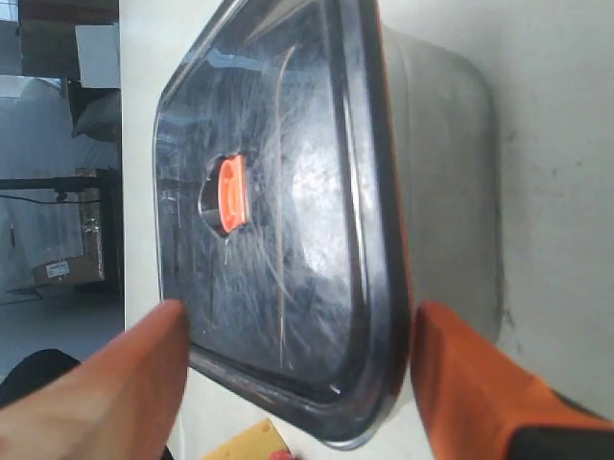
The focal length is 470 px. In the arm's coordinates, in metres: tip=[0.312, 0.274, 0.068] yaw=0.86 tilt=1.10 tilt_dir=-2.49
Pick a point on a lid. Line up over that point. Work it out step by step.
Lid: pixel (312, 144)
Going straight down, the gripper lands at: (530, 288)
Error right in the picture ≈ -0.013 m
Error up in the picture ≈ 0.048 m
Picture right, in the arm's axes = (cos(yaw), sin(yaw)) = (cos(0.86), sin(0.86)) = (0.652, 0.758)
Picture up, in the arm's axes = (-sin(yaw), cos(yaw)) = (-0.758, 0.652)
Move = error right × picture right + error up × picture up = -0.013 × (0.652, 0.758) + 0.048 × (-0.758, 0.652) = (-0.045, 0.021) m
New position = tip + move = (0.312, 0.274) + (-0.045, 0.021) = (0.267, 0.295) m
Distance to move = √((-0.045)² + 0.021²) = 0.050 m
Lined up to begin with (within 0.02 m)? 0.050 ≥ 0.02, so no
